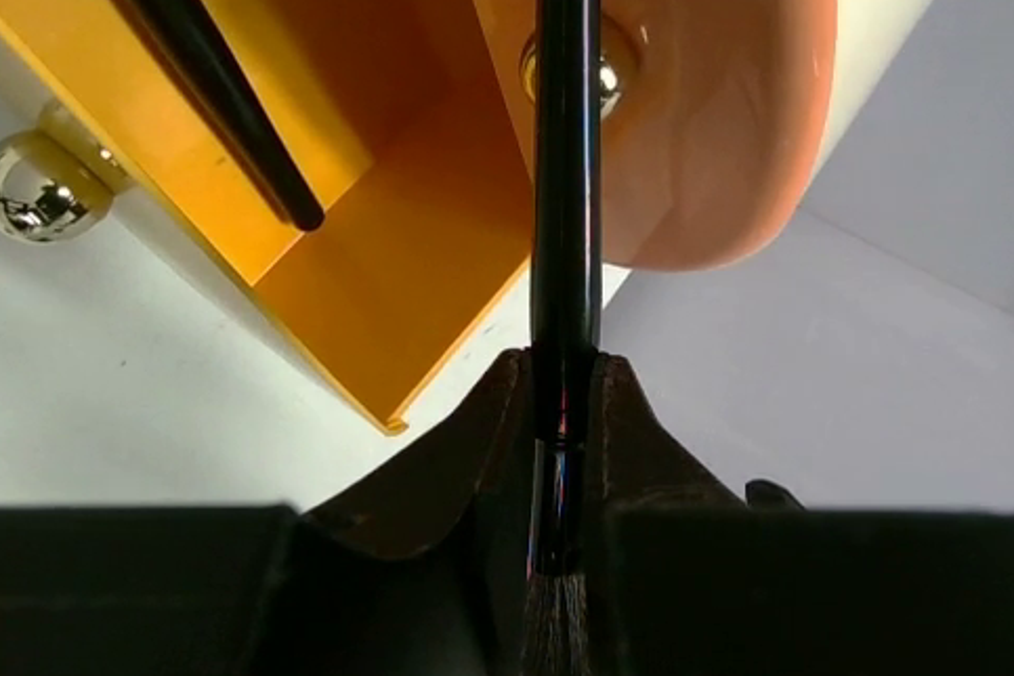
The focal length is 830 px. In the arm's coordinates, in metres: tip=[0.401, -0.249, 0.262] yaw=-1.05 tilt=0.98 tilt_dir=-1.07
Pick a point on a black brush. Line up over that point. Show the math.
Black brush: pixel (565, 244)
Going straight down, the gripper lands at: (97, 97)
Offset right in the image ≈ 0.004 m
Offset up in the image ≈ 0.030 m (measured in the arm's xy plane; from this camera angle, the point appears below the landing spot)
Image right, in the arm's axes = (cos(yaw), sin(yaw)) = (cos(-1.05), sin(-1.05)) = (0.498, -0.867)
Image up, in the arm's axes = (-sin(yaw), cos(yaw)) = (0.867, 0.498)
Move = offset right × image right + offset up × image up = 0.004 × (0.498, -0.867) + 0.030 × (0.867, 0.498) = (0.028, 0.011) m
Target = tip + move = (0.401, -0.249) + (0.028, 0.011) = (0.429, -0.238) m
Length of the move = √(0.028² + 0.011²) = 0.030 m
Lined up before moving (within 0.02 m)? 0.030 ≥ 0.02, so no
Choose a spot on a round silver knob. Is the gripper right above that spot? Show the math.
Round silver knob: pixel (38, 196)
Going straight down, the gripper lands at: (97, 97)
Offset right in the image ≈ -0.032 m
Offset up in the image ≈ 0.015 m (measured in the arm's xy plane; from this camera angle, the point appears below the landing spot)
Image right, in the arm's axes = (cos(yaw), sin(yaw)) = (cos(-1.05), sin(-1.05)) = (0.498, -0.867)
Image up, in the arm's axes = (-sin(yaw), cos(yaw)) = (0.867, 0.498)
Move = offset right × image right + offset up × image up = -0.032 × (0.498, -0.867) + 0.015 × (0.867, 0.498) = (-0.003, 0.035) m
Target = tip + move = (0.401, -0.249) + (-0.003, 0.035) = (0.398, -0.214) m
Length of the move = √((-0.003)² + 0.035²) = 0.035 m
Lined up (within 0.02 m)? 0.035 ≥ 0.02, so no
